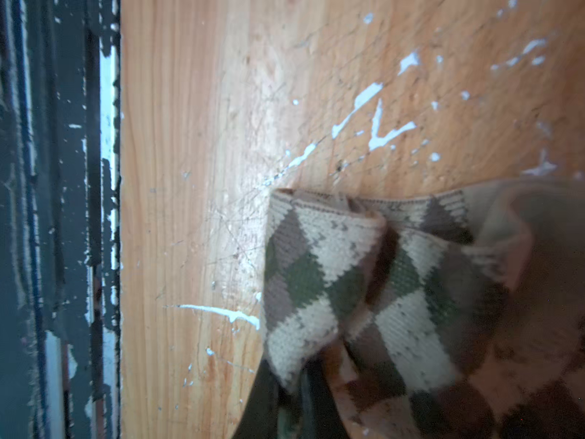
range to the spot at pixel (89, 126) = 5 inches
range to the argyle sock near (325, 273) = 3 inches
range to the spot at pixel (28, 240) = 6 inches
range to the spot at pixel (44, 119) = 5 inches
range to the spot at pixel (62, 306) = 6 inches
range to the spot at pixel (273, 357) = 3 inches
